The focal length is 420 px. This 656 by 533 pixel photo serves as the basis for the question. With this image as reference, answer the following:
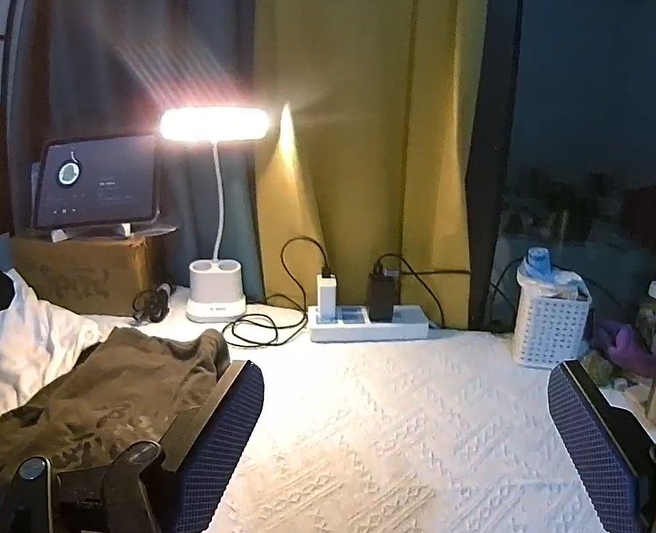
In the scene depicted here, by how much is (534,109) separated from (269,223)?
46.3 cm

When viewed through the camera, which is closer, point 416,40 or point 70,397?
point 70,397

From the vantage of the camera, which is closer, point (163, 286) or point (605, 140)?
point (605, 140)

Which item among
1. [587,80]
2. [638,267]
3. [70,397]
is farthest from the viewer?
[638,267]

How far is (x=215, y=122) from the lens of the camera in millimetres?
561

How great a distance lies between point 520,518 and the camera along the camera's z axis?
31.5cm

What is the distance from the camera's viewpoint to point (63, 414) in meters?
0.394

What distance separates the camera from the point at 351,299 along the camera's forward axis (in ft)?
2.305

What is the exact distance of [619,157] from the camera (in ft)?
1.864

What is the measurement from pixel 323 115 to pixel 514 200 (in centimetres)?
32.6

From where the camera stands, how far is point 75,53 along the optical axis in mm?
648

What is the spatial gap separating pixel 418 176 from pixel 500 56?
0.730 ft

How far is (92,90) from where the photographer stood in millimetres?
686

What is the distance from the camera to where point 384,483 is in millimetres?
381

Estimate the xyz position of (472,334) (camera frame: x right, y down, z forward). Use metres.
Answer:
(0.233, 0.113, 0.654)

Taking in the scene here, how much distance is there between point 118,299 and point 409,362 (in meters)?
0.485

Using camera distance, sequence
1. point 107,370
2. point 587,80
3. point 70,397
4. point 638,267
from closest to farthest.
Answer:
point 70,397 < point 107,370 < point 587,80 < point 638,267

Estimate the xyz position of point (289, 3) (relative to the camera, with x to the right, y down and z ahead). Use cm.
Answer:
(-6.7, -34.8, 48.4)

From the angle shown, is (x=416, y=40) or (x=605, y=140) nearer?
(x=416, y=40)

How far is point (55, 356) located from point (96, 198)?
10.92 inches

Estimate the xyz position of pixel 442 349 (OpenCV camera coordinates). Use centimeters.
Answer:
(17.1, 12.8, 61.3)

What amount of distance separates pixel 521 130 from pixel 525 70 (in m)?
0.098

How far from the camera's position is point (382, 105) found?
572 mm
